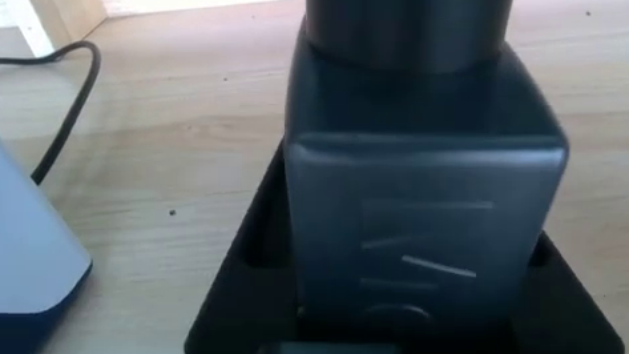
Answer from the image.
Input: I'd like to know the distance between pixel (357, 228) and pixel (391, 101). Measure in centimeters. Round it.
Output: 2 centimeters
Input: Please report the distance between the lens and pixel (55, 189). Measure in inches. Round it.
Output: 9 inches
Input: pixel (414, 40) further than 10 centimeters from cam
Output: no
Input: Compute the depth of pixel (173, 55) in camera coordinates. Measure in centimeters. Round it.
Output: 35 centimeters
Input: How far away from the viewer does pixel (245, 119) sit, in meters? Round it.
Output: 0.26 meters
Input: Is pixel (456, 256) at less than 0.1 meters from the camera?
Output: yes
